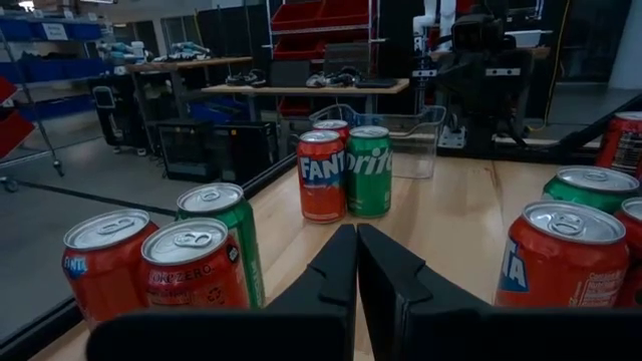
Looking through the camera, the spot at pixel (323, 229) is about 0.454 m away.
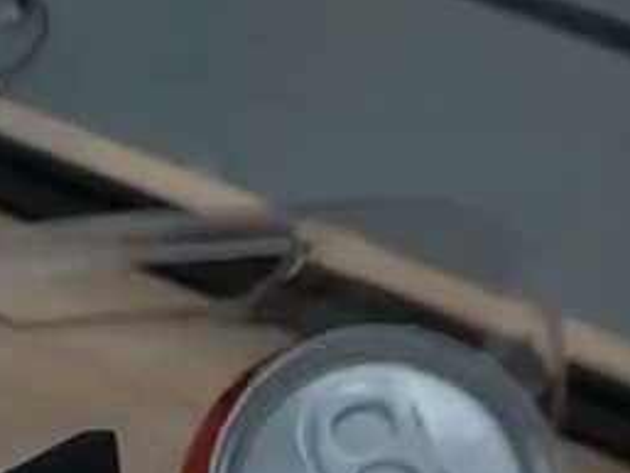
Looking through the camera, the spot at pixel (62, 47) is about 1.274 m away.
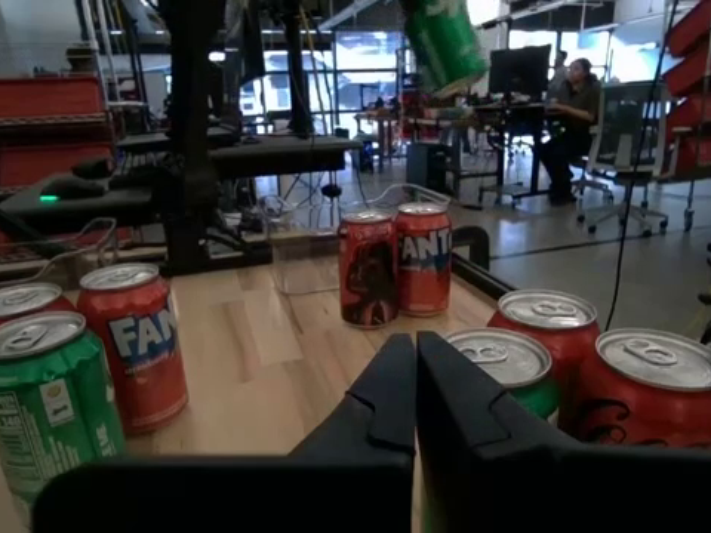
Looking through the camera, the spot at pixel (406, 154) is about 4.960 m away.
